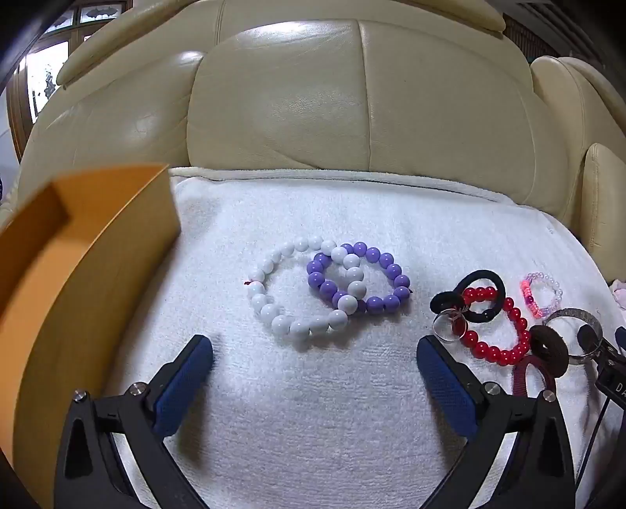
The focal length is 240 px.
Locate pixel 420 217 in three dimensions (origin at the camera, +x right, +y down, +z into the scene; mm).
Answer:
(93, -44, 191)

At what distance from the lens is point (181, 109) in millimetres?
257

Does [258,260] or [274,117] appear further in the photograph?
[274,117]

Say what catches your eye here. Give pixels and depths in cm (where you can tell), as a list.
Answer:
- white bead bracelet [274,309]
- silver cuff [571,313]
- dark red hair tie [520,376]
- purple bead bracelet [387,270]
- open orange box [98,274]
- white towel [313,392]: 9.5 cm

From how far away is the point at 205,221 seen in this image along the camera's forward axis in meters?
0.19

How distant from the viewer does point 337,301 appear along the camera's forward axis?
4.81 inches

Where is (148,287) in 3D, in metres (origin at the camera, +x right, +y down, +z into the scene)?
(-0.111, 0.013, 0.136)

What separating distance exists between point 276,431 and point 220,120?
0.32m

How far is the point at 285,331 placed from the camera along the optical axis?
115mm

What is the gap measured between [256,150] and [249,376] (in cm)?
23.7

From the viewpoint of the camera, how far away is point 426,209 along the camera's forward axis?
20.1 cm

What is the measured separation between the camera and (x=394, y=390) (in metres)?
0.09

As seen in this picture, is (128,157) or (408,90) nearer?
(408,90)

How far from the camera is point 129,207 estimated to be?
0.11 meters

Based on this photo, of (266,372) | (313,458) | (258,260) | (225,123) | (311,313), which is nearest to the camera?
(313,458)

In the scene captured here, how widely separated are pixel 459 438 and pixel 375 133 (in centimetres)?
26.6

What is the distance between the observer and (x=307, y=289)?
13.5 cm

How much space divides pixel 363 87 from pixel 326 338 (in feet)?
0.83
